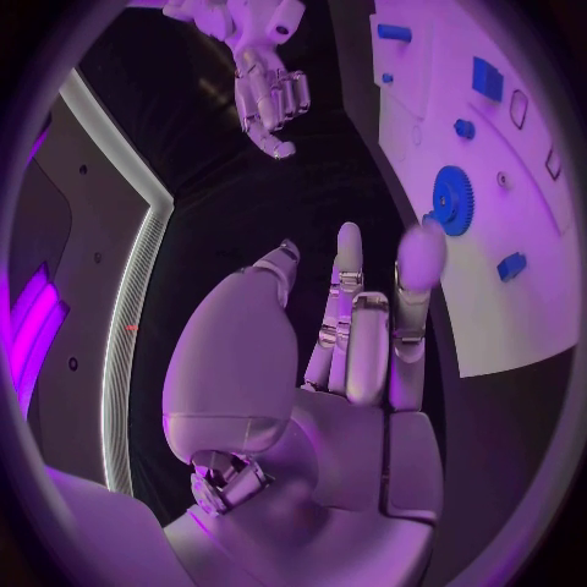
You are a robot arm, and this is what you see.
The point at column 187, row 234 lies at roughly 1136 mm from the camera.
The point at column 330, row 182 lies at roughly 840 mm from the camera.
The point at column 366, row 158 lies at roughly 840 mm from the camera.
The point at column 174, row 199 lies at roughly 1507 mm from the camera.
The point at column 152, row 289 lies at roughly 1105 mm from the camera.
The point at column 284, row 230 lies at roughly 817 mm from the camera.
